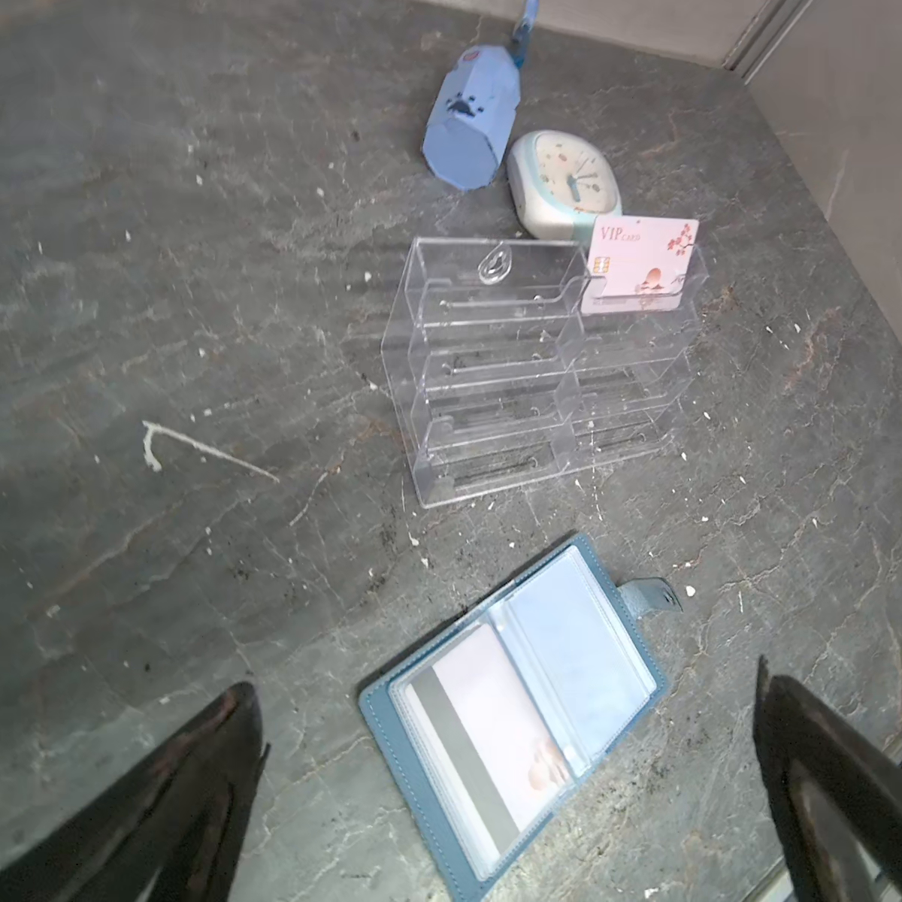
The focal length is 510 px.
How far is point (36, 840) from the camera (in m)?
0.191
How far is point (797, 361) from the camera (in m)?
0.510
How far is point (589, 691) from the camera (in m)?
0.288
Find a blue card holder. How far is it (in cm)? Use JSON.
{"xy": [497, 715], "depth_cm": 26.3}
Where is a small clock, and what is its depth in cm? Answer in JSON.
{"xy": [563, 180], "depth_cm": 42.5}
